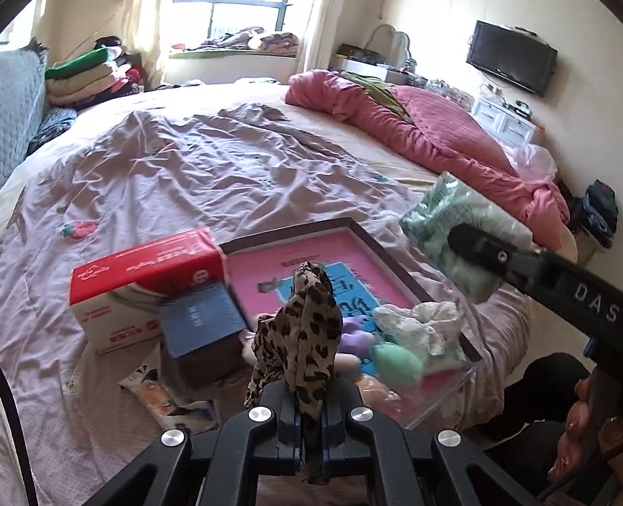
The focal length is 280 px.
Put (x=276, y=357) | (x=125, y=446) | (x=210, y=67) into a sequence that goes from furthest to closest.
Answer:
(x=210, y=67)
(x=125, y=446)
(x=276, y=357)

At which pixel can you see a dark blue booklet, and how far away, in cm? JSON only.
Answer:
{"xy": [201, 319], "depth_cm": 24.4}

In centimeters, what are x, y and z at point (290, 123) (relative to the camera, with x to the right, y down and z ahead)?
(-7.2, -46.0, 92.4)

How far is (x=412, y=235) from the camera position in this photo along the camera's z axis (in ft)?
0.58

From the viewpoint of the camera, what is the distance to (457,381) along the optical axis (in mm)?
276

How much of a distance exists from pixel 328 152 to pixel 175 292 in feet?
1.99

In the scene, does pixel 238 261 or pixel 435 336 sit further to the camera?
pixel 238 261

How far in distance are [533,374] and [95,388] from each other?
837 millimetres

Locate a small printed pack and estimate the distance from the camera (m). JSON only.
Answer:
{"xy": [168, 397], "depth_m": 0.214}

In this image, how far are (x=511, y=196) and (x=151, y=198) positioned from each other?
93.8 cm

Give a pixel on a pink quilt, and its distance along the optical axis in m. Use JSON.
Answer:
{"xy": [430, 135], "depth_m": 0.860}

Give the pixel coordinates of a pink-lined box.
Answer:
(315, 258)

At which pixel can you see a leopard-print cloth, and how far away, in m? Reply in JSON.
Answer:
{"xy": [304, 328], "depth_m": 0.085}

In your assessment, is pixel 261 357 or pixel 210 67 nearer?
pixel 261 357

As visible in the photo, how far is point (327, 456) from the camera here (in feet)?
0.20

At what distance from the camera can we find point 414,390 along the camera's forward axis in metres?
0.25

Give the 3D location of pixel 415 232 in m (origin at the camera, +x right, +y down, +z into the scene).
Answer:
(0.067, -0.014, 0.174)

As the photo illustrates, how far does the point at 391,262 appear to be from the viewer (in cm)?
40.3

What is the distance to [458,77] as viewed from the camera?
2019 mm

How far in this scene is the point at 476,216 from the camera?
0.14m

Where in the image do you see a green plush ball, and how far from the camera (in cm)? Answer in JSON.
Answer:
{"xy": [395, 362], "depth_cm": 25.7}

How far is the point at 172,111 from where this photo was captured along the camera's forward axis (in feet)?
3.02
